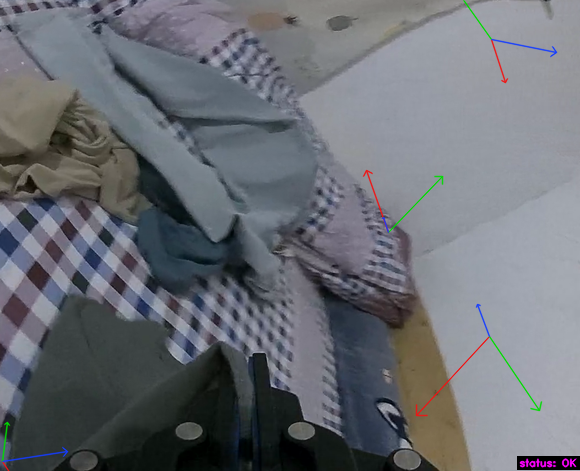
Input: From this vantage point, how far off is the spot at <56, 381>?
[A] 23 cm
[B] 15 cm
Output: A
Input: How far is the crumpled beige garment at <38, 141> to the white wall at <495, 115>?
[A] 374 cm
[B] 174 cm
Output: B
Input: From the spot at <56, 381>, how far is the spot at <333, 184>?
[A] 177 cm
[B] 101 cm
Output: B
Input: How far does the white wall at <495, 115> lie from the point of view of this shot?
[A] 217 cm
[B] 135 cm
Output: B
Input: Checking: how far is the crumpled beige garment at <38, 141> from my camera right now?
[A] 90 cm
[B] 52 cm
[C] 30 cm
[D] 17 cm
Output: C
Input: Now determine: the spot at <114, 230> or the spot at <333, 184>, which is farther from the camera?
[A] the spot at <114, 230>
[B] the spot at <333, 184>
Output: B
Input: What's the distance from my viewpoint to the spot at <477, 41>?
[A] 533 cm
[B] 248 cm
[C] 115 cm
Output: C
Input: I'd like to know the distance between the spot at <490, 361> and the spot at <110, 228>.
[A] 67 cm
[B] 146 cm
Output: B
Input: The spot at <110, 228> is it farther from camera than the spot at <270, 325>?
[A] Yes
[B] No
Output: B
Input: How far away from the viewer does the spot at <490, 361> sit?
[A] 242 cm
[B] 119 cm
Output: B
